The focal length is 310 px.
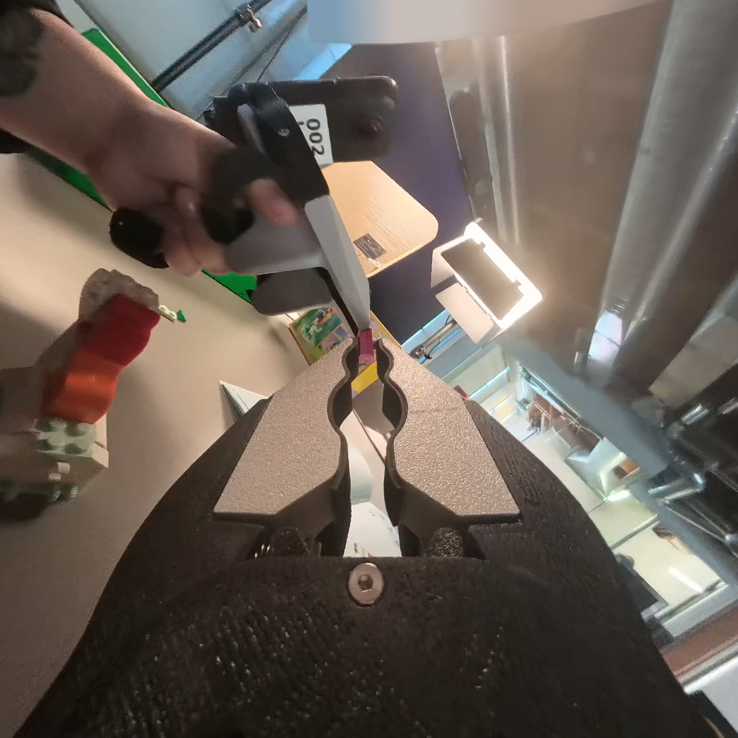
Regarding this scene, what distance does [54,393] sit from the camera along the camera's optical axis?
11.2 centimetres

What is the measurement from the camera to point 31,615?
9.3 cm

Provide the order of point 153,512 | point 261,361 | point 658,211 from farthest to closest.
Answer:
point 658,211 > point 261,361 > point 153,512

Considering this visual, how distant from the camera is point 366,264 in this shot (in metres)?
0.62

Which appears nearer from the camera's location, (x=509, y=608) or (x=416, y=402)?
(x=509, y=608)

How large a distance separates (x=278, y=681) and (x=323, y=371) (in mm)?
80

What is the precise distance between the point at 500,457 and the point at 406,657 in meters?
0.05

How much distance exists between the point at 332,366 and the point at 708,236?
12.146 ft

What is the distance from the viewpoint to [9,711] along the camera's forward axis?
0.08 meters

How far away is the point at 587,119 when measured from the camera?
2.36 m

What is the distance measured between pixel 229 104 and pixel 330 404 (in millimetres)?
211

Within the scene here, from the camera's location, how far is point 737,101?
132.6 centimetres

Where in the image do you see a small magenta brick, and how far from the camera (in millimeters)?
(366, 351), 142 millimeters

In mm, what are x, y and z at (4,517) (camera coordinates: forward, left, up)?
(102, 120, -49)

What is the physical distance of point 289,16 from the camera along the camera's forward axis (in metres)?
2.12

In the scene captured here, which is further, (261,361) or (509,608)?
(261,361)

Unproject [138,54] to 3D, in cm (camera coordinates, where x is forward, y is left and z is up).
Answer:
(189.6, 141.1, 192.4)

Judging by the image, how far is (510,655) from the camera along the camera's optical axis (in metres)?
0.04
